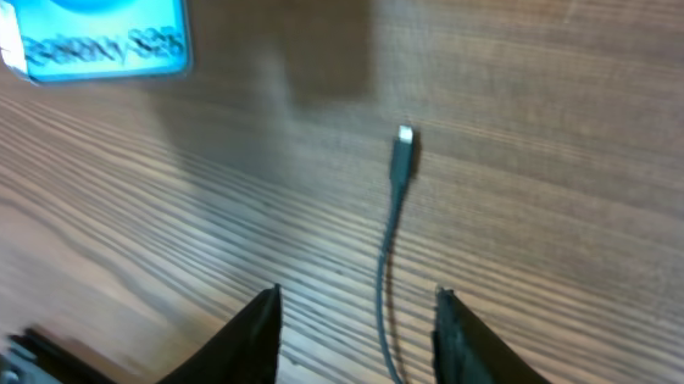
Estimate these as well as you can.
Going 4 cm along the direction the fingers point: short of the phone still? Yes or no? yes
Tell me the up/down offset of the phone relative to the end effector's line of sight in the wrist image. up by 6.5 cm
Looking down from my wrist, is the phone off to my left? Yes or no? yes
